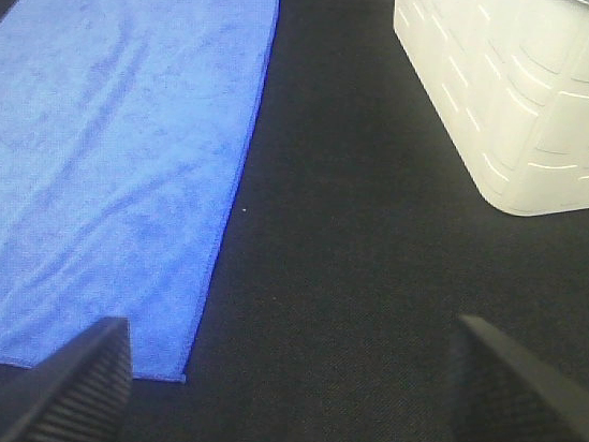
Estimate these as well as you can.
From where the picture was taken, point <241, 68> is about 528 mm away.
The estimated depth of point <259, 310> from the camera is 380 mm.
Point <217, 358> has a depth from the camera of 360 mm.
